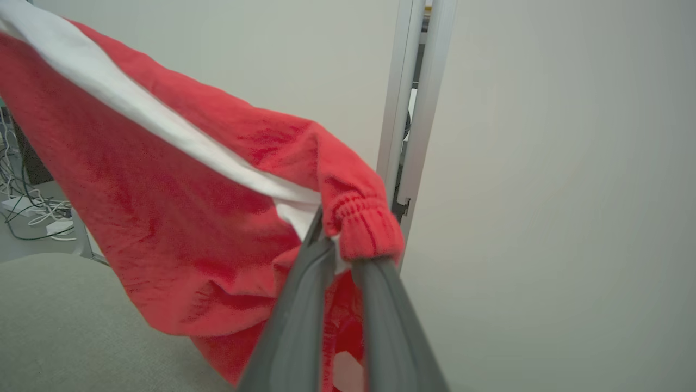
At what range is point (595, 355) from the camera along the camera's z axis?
16.49 inches

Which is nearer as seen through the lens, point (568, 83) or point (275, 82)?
point (568, 83)

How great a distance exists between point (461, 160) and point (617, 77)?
221 millimetres

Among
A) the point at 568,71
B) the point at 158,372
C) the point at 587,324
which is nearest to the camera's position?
the point at 158,372

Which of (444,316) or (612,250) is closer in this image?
(612,250)

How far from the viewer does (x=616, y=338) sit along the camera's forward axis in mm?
402

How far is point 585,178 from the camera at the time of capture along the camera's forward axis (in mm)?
370

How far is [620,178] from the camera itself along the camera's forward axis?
1.167ft

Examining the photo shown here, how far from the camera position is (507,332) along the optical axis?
18.09 inches

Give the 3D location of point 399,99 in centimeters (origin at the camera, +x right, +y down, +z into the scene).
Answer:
(8.4, -15.1, 42.6)

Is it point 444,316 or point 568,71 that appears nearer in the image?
point 568,71

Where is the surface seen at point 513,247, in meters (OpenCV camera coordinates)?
(0.269, 0.088, 0.424)

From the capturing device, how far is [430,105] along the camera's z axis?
1.359 feet

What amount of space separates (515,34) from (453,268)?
0.371m

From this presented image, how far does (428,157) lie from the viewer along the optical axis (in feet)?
1.421

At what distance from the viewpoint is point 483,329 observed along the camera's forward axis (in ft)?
1.553

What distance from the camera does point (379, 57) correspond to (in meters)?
0.418

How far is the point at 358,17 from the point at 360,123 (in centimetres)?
16.3

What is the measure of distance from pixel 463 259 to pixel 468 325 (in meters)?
0.133

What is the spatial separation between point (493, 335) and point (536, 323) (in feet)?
0.240

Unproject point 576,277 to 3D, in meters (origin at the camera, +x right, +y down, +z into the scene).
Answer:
(0.359, 0.134, 0.403)

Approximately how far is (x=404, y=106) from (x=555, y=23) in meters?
0.222

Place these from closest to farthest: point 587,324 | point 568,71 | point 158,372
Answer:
point 158,372 → point 568,71 → point 587,324
